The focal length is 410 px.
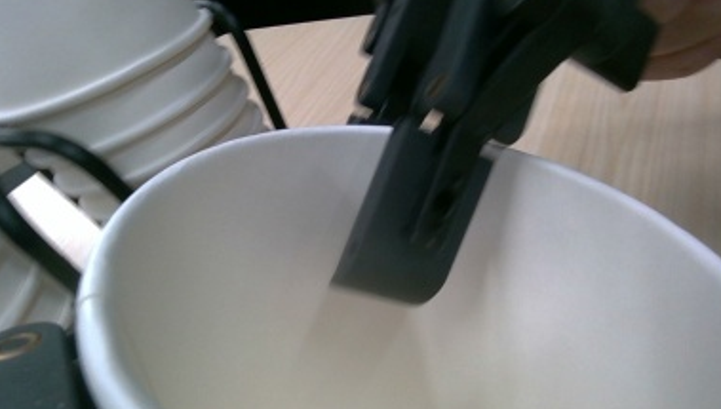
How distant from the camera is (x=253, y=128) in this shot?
178 millimetres

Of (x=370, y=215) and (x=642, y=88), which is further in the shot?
(x=642, y=88)

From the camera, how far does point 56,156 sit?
13.7 cm

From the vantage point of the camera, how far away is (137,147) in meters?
0.141

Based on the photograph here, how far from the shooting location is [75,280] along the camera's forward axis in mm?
125

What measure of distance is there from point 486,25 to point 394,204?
36mm

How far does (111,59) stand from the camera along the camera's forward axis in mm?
128

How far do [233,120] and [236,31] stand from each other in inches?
1.58

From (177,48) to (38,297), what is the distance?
9.1cm

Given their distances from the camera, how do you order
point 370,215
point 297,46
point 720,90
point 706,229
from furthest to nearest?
point 297,46 > point 720,90 > point 706,229 > point 370,215

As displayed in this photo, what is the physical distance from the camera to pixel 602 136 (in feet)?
0.805

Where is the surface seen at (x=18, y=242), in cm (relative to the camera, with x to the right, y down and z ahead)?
(-9.5, 1.1, 11.3)

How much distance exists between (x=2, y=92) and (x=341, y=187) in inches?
4.64

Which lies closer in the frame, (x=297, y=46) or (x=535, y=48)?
(x=535, y=48)

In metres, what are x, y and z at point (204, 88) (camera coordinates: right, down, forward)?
(-0.058, -0.043, 0.152)

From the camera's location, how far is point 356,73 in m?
0.391

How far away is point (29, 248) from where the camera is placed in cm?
11.4

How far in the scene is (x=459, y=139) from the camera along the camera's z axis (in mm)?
87

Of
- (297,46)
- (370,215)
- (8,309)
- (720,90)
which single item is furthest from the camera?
(297,46)

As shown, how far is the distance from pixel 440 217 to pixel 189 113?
0.363 ft

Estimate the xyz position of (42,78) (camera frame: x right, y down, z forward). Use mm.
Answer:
(-97, -38, 123)

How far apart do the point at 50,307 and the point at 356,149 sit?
0.109m

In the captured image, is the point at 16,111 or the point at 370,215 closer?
the point at 370,215
